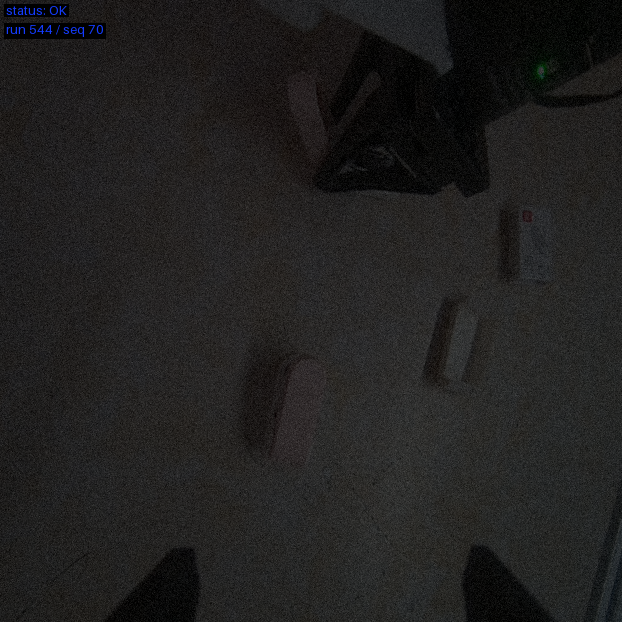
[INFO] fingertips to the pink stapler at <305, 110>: 23.9 centimeters
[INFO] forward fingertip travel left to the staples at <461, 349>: 20.9 centimeters
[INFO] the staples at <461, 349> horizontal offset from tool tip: 10.3 centimeters right
